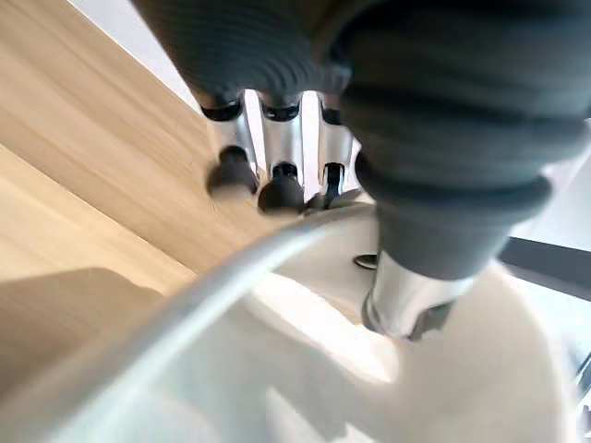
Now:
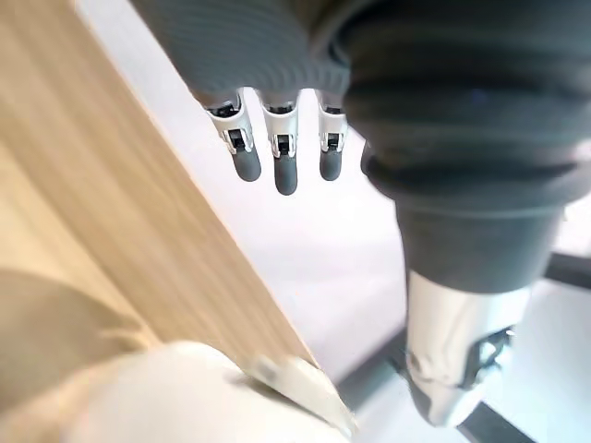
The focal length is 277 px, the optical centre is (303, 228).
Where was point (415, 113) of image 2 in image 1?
on the gripper
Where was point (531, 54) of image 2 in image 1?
on the gripper
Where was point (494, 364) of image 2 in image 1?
on the gripper
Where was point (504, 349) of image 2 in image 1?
on the gripper
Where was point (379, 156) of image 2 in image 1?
on the gripper
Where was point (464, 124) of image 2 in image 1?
on the gripper
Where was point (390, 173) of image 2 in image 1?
on the gripper
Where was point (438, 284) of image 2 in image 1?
on the gripper
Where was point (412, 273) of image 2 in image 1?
on the gripper
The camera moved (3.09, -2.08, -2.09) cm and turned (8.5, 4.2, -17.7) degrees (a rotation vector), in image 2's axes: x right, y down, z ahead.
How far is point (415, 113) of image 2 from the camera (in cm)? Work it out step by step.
Same point in image 1: it moves with the camera, so can't triangulate
Depth ≈ 5.0 cm
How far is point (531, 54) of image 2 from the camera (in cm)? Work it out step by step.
Same point in image 1: it moves with the camera, so can't triangulate
Depth ≈ 4.1 cm
